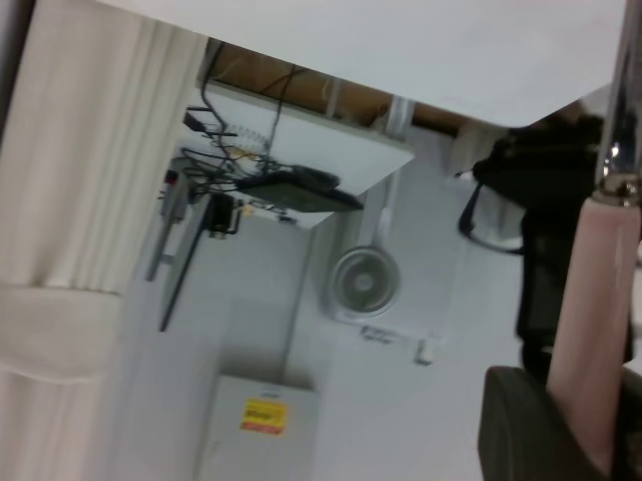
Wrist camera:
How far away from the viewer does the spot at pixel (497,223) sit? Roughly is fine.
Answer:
254 centimetres.
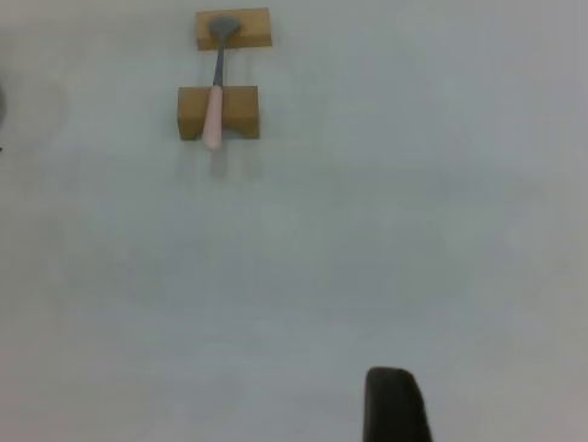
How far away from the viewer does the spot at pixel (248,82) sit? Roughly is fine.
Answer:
54 centimetres.
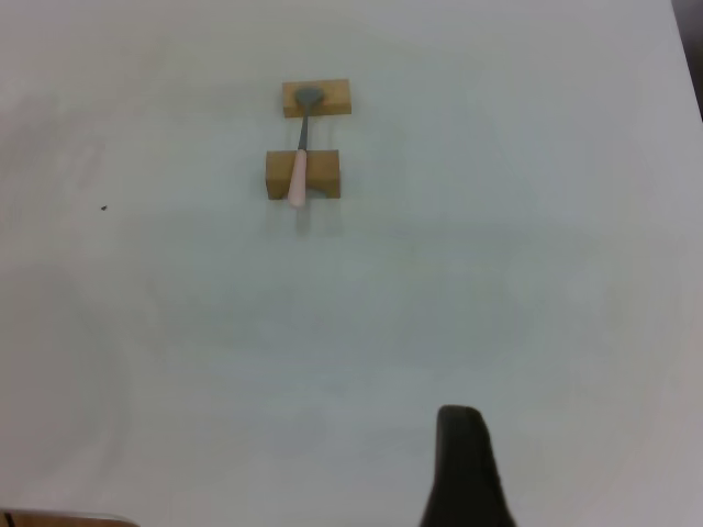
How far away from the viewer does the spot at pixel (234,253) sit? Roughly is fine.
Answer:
50 centimetres.
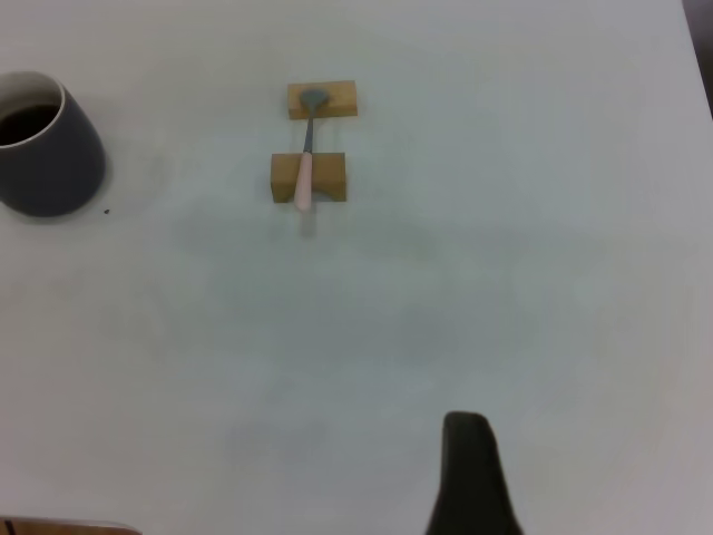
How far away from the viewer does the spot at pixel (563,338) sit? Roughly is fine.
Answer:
46 centimetres.
